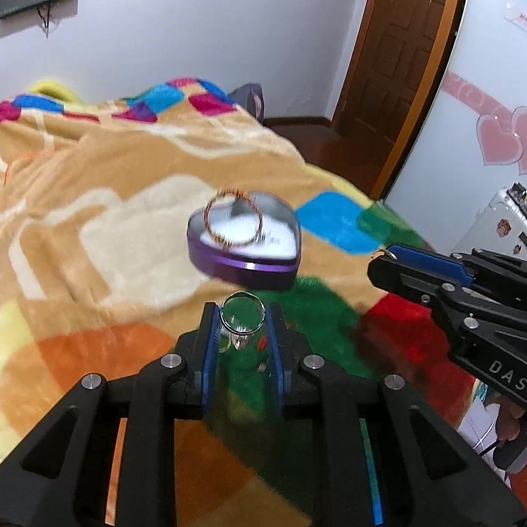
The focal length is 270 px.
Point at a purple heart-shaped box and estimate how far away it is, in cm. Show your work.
Location: (243, 263)
Opposite edges: (186, 235), (301, 244)
Span in the image = √((301 − 186)² + (244 − 235)²) = 115 px
Physical span ≈ 9.5 cm
Depth = focal length × physical span ÷ span in the image = 270 × 9.5 ÷ 115 = 22.3 cm
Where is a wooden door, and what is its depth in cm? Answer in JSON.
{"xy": [395, 52], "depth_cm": 126.2}
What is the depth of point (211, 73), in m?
1.336
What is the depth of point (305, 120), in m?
2.030
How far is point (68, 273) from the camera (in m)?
0.201
